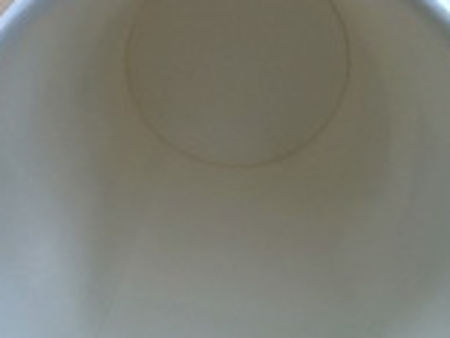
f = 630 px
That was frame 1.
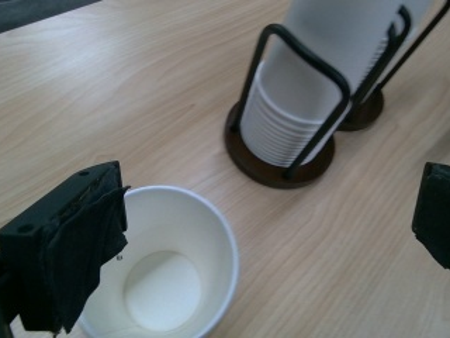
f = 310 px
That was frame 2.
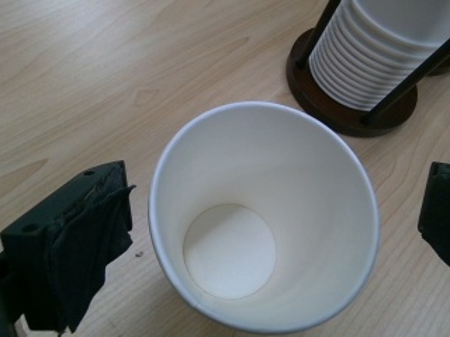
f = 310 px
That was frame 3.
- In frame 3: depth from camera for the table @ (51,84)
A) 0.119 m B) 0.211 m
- B
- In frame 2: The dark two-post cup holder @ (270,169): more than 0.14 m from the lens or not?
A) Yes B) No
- A
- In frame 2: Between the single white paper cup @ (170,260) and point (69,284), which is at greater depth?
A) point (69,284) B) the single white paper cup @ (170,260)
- B
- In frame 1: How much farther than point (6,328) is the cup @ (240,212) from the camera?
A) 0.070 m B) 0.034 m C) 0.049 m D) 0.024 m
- C
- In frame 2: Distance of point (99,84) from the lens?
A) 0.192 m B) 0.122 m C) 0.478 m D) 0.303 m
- D
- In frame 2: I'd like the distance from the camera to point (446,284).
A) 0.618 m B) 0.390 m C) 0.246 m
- C
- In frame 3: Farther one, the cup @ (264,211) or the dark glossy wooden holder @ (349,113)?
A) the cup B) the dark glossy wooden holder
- B
